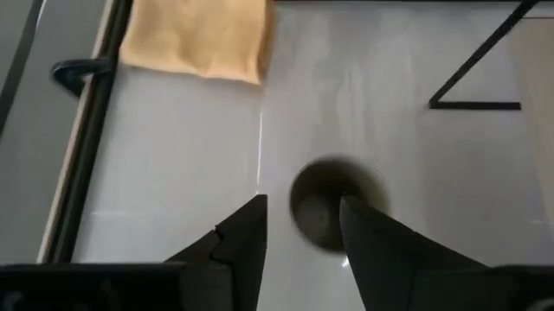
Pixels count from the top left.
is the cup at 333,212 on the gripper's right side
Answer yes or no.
yes
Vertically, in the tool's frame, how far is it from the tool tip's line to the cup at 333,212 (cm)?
down by 11.9 centimetres
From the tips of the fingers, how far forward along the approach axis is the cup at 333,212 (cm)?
19.5 centimetres
